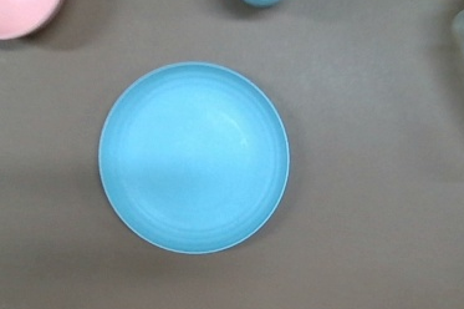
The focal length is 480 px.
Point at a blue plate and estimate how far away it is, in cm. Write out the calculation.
Location: (192, 140)
Edges: (127, 90), (261, 225)
Apparent span = sqrt((261 - 127)**2 + (225 - 90)**2) = 190 px
Actual span ~ 20.2 cm
Depth = focal length * actual span / apparent span = 480 * 20.2 / 190 = 51.0 cm
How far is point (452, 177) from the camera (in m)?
0.521
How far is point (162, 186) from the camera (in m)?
0.531
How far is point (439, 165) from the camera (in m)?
0.519
